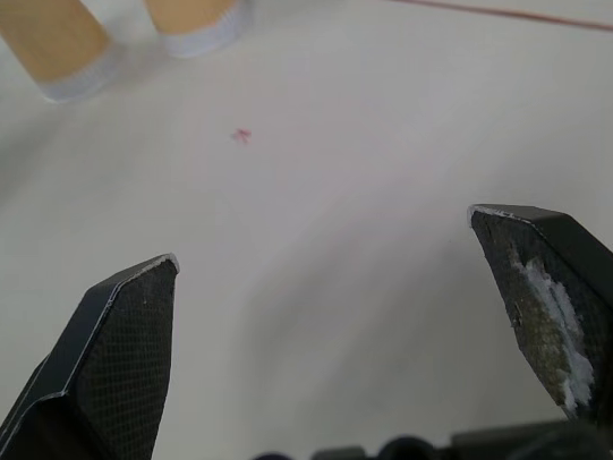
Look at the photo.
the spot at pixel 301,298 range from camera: 162mm.
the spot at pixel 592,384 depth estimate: 66mm.
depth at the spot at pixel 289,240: 179mm.
